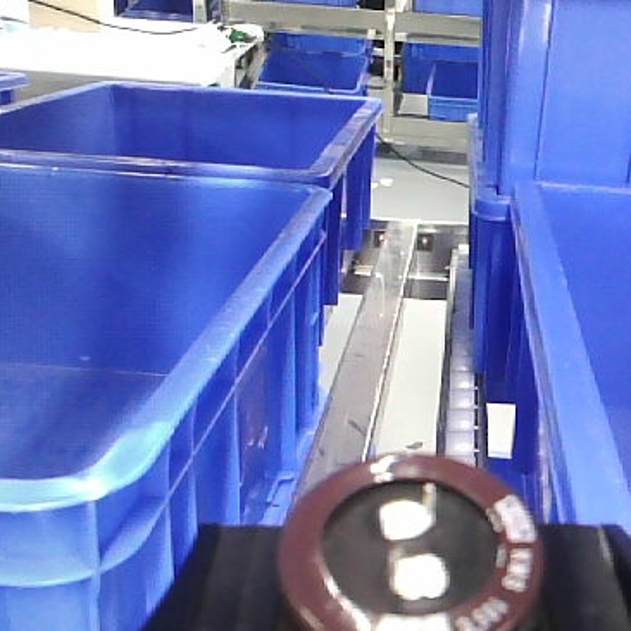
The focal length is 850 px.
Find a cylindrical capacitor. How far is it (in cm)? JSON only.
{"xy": [411, 556], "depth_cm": 9.3}
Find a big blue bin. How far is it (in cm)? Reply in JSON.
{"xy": [88, 340], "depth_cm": 63.8}
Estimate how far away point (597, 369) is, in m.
0.613
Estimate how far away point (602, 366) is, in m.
0.612
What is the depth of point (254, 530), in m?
0.108
